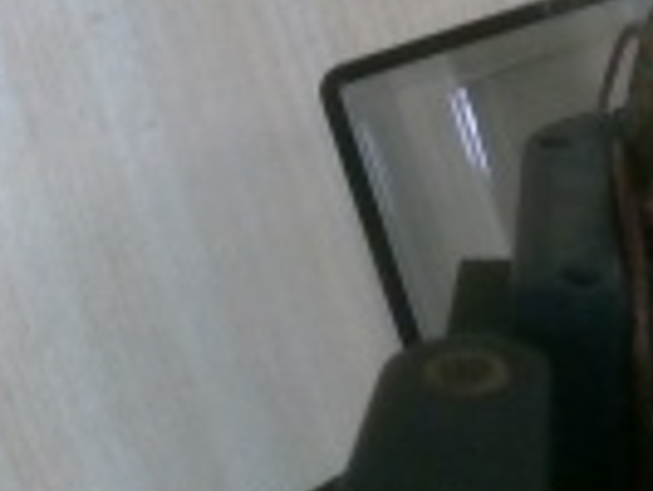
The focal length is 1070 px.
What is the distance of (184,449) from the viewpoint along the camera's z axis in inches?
6.96

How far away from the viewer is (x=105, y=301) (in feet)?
0.578

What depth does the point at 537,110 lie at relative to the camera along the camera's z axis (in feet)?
0.507

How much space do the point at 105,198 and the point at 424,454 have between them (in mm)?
118

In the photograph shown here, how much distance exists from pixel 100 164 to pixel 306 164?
0.031 metres

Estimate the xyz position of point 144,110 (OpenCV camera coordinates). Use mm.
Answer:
(-26, -21, 170)

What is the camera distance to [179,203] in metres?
0.171

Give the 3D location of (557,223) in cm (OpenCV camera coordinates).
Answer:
(1.8, -0.2, 8.3)

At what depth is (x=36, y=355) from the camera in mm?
180

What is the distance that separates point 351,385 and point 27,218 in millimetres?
55

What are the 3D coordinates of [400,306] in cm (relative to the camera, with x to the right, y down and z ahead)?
(1.1, 0.9, 16.1)

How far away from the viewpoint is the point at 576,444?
7.9 cm

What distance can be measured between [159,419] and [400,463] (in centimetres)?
11.8

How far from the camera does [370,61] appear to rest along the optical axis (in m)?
0.159

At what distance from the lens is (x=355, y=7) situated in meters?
0.159

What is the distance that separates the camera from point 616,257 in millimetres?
79

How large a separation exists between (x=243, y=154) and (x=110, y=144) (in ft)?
0.067
